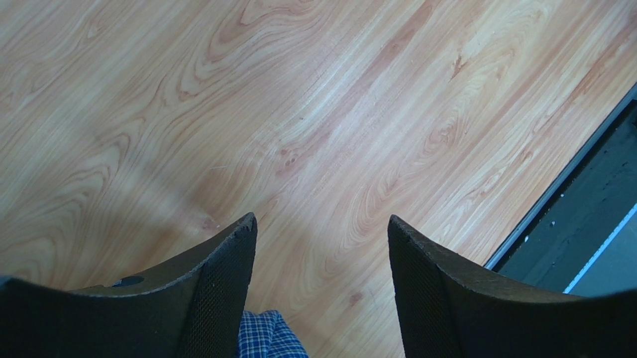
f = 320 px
Find out if the surface at (301, 326) is farther than 16 cm from the camera
Answer yes or no.
yes
In this image, which is closer: the surface at (463, 237) or the surface at (375, 27)?
Going with the surface at (375, 27).
Depth to the surface at (101, 263), please.
26.5 cm from the camera.
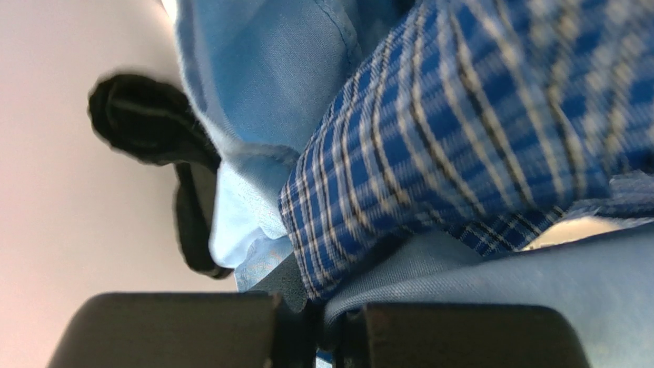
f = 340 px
Find out if the surface at (11, 233) is farther than 12 cm from the camera
Answer yes or no.
yes
Depth to the surface at (5, 78), please.
26.4 cm from the camera.
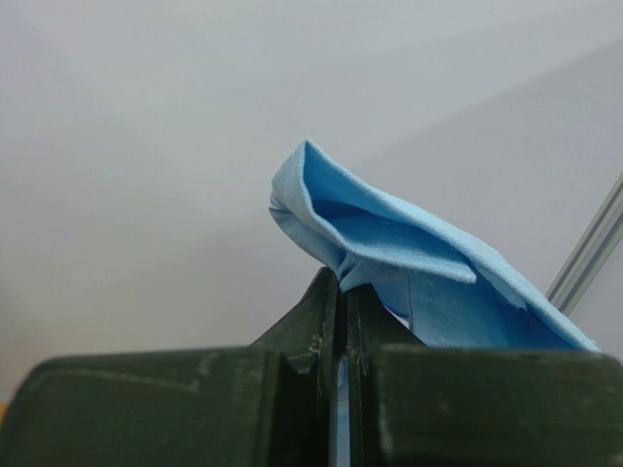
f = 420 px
Find out if the surface at (43, 58) is farther than 40 cm from the camera
Answer yes or no.
yes
Depth to the surface at (47, 209), please.
60.7 cm from the camera.
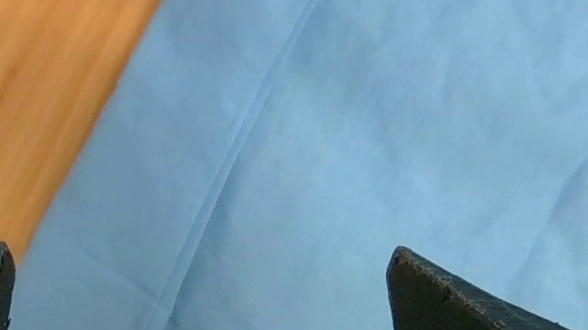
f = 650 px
Find out if the surface at (301, 148) is farther than 20 cm from the camera
Answer yes or no.
yes
Depth to the surface at (534, 67), please.
40.0 cm from the camera.
